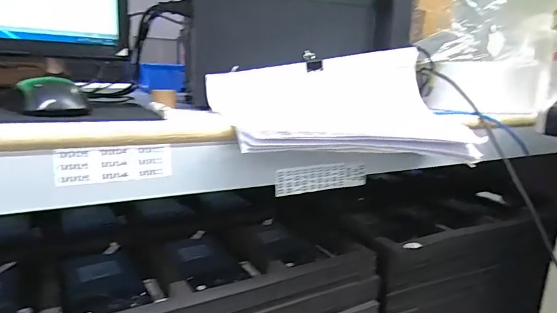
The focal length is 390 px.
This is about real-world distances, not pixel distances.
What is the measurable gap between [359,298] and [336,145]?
0.234 meters

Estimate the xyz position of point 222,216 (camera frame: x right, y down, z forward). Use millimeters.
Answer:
(-94, 101, 650)

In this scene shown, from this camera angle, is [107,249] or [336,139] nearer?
[336,139]

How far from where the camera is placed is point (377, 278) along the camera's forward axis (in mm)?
513

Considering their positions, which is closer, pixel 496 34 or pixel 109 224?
pixel 109 224

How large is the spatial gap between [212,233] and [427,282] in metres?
0.317

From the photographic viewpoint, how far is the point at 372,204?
70.7 cm

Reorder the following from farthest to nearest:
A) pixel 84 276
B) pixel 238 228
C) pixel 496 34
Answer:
pixel 496 34, pixel 238 228, pixel 84 276

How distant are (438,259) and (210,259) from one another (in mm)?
314

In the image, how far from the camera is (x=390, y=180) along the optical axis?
0.862 m

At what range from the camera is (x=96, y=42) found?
617 mm

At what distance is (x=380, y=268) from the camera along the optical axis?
1.696 feet

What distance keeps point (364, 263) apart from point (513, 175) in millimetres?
228

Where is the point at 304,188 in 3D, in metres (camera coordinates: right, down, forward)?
(0.030, 0.036, 0.435)

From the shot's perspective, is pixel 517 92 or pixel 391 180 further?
pixel 391 180

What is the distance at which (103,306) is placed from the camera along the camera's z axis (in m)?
0.379

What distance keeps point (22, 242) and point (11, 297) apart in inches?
6.28

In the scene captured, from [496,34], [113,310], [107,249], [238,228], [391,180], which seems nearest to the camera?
[113,310]

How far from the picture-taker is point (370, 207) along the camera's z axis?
0.693 metres

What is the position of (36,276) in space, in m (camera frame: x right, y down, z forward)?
(-0.268, 0.133, 0.428)

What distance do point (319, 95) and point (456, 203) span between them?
0.414m

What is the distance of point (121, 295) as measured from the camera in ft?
1.320

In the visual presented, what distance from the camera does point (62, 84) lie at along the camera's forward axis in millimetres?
401
